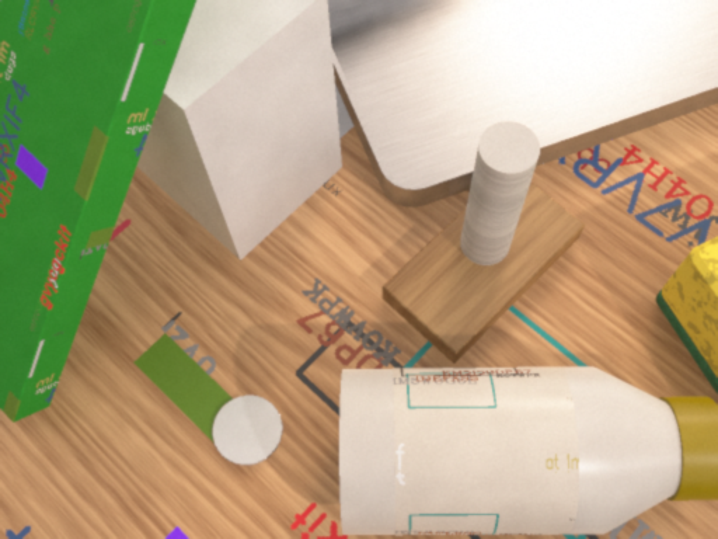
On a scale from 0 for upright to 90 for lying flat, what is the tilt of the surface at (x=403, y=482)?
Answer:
Approx. 58°
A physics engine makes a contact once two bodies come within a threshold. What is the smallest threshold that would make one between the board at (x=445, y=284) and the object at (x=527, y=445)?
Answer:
Approx. 1.3 cm
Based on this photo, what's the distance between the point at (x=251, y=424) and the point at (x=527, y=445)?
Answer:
Approx. 9.6 cm
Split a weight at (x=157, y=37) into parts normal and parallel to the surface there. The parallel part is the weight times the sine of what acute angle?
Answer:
Approx. 90°
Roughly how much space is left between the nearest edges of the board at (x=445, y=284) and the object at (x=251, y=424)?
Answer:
Approx. 5.3 cm
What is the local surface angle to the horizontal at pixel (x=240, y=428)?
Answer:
Approx. 0°
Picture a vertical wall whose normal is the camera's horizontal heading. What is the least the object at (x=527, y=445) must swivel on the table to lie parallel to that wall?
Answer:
Approx. 0°
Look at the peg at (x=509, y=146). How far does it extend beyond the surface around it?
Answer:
Approx. 6.2 cm
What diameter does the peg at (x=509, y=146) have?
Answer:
Approx. 1.7 cm
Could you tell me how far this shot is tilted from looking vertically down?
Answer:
Approx. 24°
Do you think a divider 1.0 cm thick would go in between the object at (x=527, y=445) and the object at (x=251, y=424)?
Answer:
Yep
